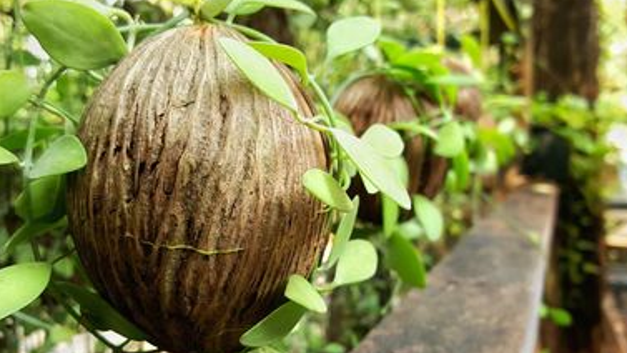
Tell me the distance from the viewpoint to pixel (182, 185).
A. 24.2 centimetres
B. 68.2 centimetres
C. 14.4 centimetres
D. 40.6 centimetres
B
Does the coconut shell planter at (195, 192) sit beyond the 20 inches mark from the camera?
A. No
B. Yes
B
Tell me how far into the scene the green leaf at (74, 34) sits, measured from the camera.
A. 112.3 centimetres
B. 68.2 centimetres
B
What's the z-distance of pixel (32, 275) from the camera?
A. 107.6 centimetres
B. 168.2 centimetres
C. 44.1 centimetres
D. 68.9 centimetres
D
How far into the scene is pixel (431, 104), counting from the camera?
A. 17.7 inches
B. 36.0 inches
B
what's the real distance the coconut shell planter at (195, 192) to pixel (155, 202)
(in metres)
0.024 metres.
